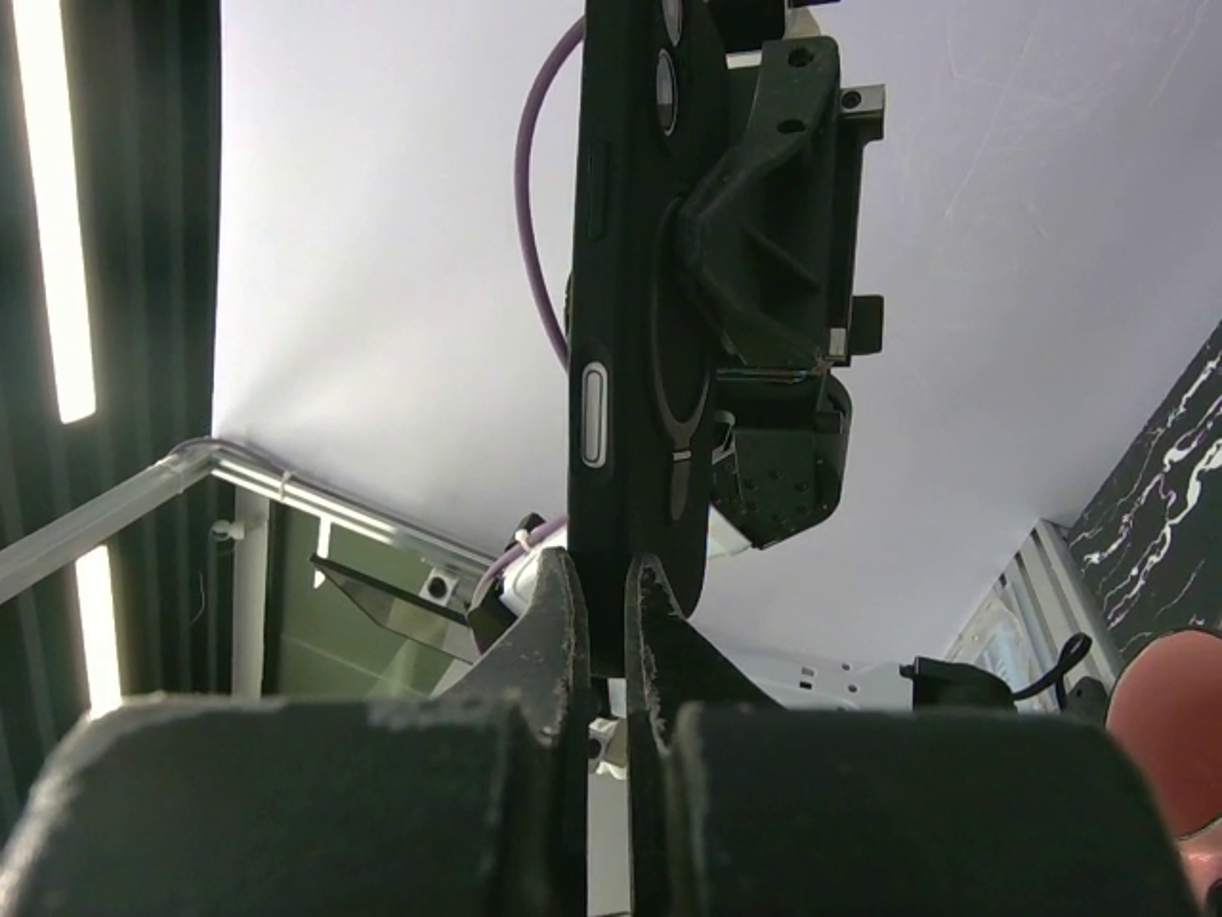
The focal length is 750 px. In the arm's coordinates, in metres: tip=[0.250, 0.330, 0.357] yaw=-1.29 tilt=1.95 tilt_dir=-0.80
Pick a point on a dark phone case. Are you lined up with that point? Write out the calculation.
Dark phone case: at (638, 501)
Spot straight below the gripper: (609, 563)
Offset right in the image: about 0.015 m
Offset up in the image: about 0.000 m
Image right, in the arm's axes = (cos(yaw), sin(yaw)) = (cos(-1.29), sin(-1.29)) = (0.277, -0.961)
Image up, in the arm's axes = (-sin(yaw), cos(yaw)) = (0.961, 0.277)
Move = offset right * image right + offset up * image up = 0.015 * (0.277, -0.961) + 0.000 * (0.961, 0.277) = (0.004, -0.014) m
Target = tip + move = (0.250, 0.330) + (0.004, -0.014) = (0.254, 0.316) m
Length of the move = sqrt(0.004^2 + (-0.014)^2) = 0.015 m
Lined up (within 0.02 m)? 0.015 < 0.02, so yes
